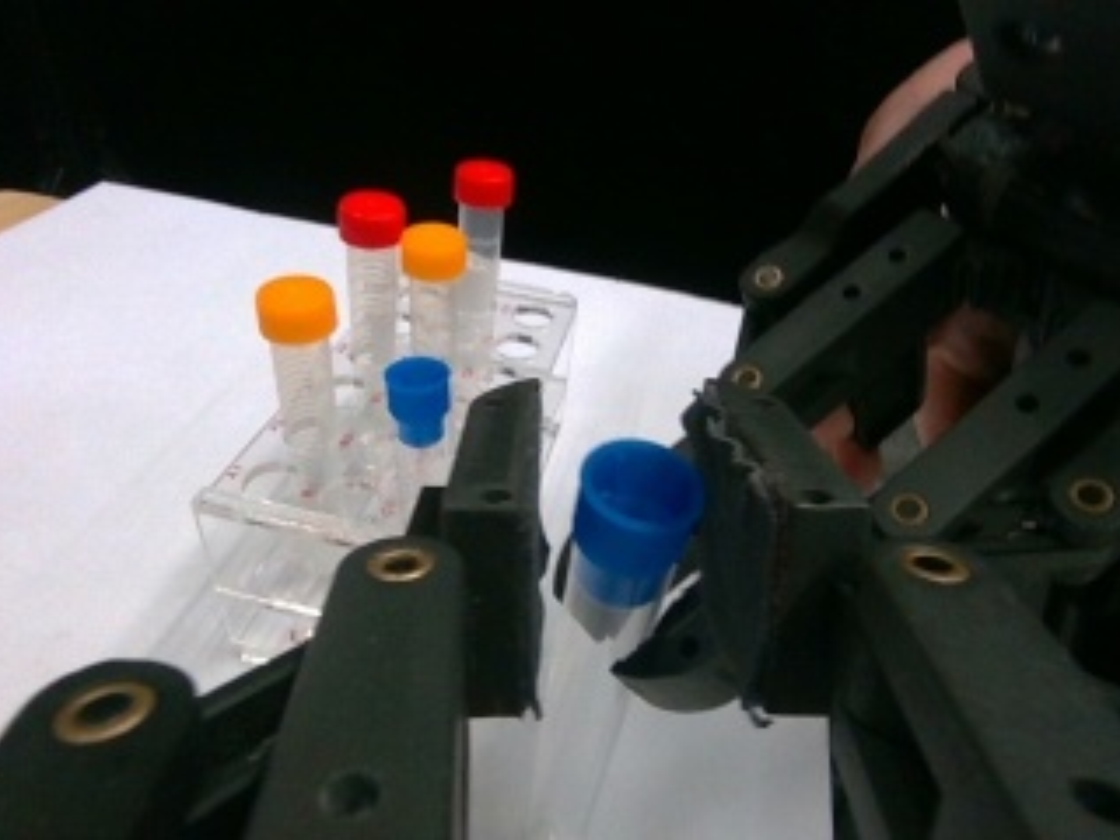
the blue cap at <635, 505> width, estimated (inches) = 0.6
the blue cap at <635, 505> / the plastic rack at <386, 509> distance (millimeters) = 126
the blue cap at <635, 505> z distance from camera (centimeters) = 10.6
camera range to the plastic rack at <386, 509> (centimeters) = 21.7
